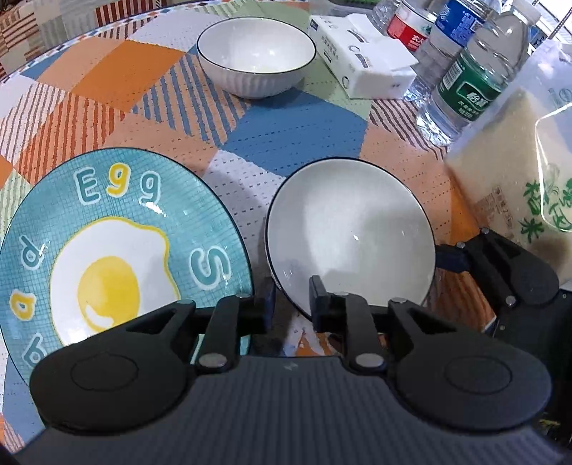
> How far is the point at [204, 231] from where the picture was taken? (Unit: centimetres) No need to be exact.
I'd estimate 17cm.
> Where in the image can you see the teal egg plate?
[107, 246]
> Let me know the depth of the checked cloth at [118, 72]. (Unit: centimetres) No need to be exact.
Close to 25cm.
